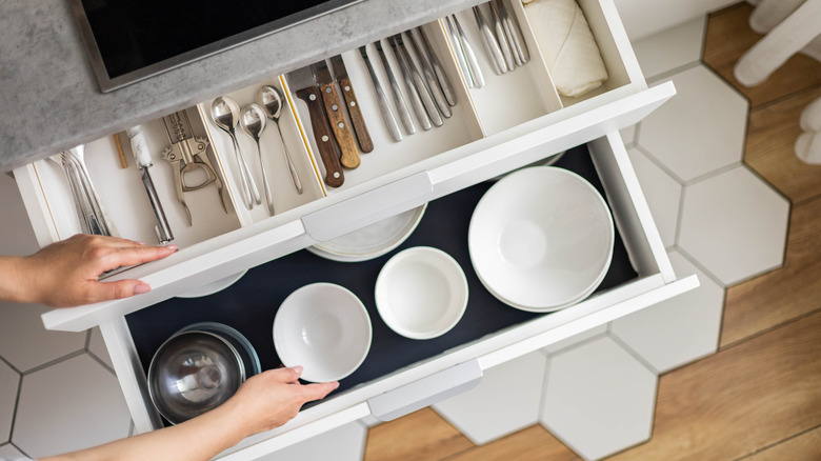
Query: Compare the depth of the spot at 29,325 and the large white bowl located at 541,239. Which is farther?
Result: The spot at 29,325 is further.
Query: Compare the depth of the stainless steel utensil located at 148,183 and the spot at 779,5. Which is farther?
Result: The spot at 779,5 is further.
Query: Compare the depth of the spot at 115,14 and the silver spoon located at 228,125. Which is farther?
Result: The silver spoon located at 228,125 is further.
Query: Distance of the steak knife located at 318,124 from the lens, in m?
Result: It's roughly 0.946 meters from the lens.
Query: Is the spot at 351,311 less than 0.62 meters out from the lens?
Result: no
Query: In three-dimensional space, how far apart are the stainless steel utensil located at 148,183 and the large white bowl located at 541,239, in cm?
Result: About 49.1 centimeters apart.
